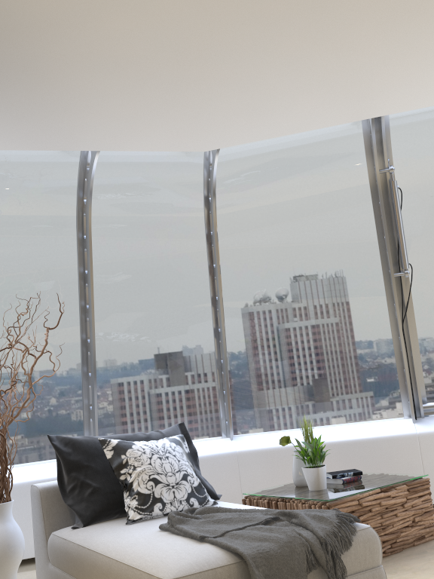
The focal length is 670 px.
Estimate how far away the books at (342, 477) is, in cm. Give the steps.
Opposite edges: (326, 479), (362, 474)
Real size ≈ 25.6 cm
Apparent size = √((362 − 326)² + (479 − 474)²) = 36 px
Depth = focal length × real size ÷ apparent size = 670 × 25.6 ÷ 36 = 476.4 cm
